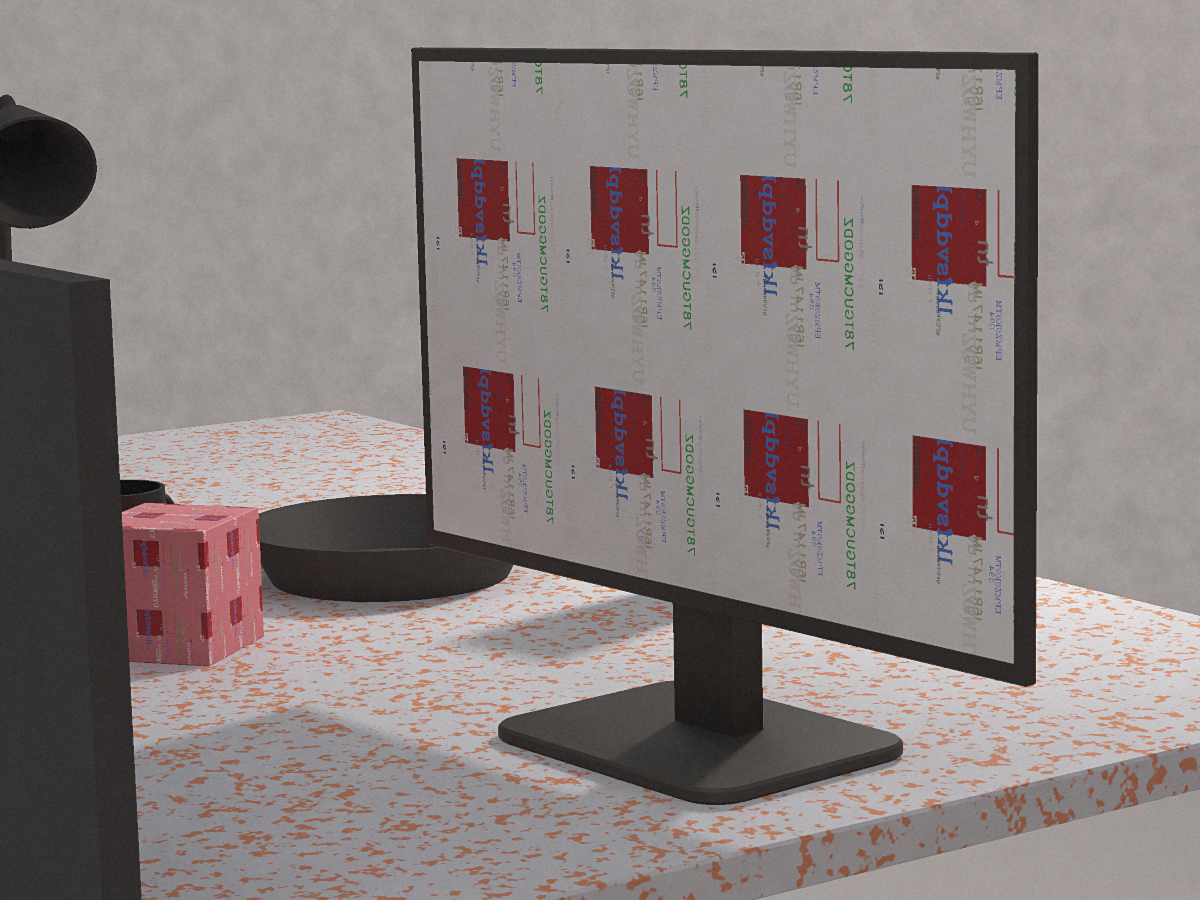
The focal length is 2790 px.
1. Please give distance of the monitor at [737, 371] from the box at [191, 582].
0.50 m.
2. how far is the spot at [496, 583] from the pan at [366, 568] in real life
0.12 m.
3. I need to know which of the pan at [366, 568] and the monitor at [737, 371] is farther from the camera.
The pan.
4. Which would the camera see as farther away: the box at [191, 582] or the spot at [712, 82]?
The box at [191, 582].
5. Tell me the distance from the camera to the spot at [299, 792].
1.66 m.
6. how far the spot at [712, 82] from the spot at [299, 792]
0.49 m.
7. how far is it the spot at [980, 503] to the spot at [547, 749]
0.35 m.
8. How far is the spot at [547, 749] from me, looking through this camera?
1.71 m.
